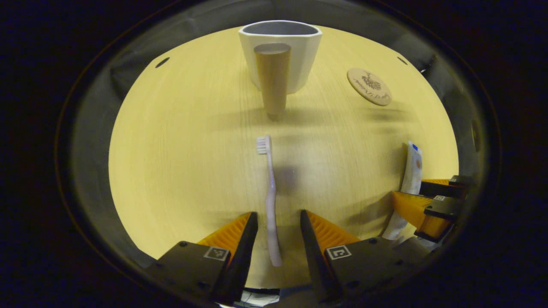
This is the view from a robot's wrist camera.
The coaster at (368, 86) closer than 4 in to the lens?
no

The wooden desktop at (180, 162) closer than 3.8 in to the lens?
no

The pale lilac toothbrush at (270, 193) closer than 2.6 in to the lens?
no

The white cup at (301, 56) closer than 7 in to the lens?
yes

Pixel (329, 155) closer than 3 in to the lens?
no

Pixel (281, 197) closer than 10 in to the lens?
yes

